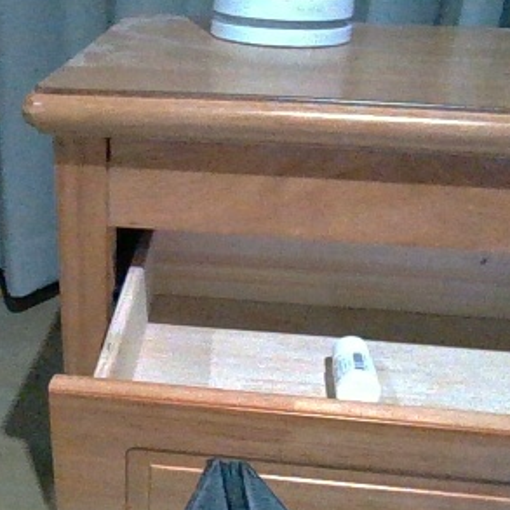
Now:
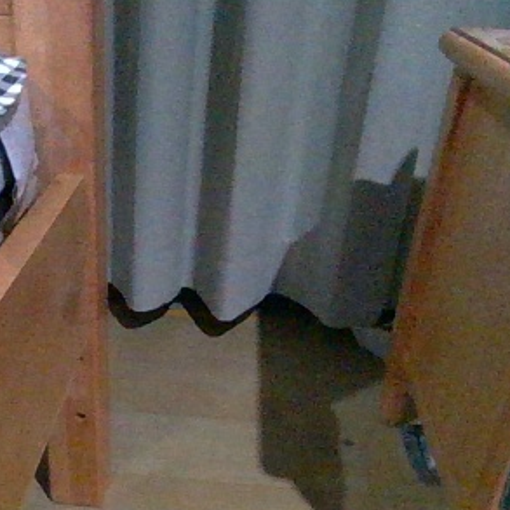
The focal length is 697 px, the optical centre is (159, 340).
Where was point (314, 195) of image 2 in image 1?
hidden
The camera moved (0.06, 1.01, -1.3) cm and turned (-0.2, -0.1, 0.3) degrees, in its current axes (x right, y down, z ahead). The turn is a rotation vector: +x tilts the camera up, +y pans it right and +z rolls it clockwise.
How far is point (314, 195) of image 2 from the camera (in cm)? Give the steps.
Same point in image 1: hidden, so can't triangulate
Depth ≈ 100.2 cm
